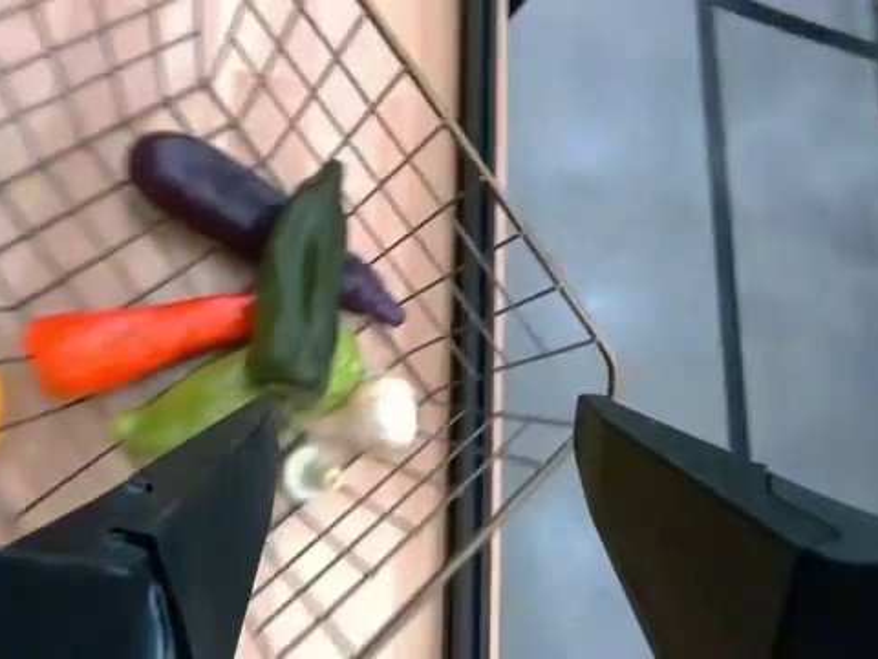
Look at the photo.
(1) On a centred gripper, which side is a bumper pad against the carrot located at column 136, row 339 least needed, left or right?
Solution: Right.
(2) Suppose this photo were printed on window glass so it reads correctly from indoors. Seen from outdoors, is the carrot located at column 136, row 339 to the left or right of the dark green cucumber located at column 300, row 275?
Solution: Right.
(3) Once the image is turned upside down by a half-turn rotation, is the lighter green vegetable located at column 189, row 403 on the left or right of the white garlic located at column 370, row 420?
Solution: Right.
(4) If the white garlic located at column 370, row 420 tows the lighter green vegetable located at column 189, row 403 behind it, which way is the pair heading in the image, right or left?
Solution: Right.
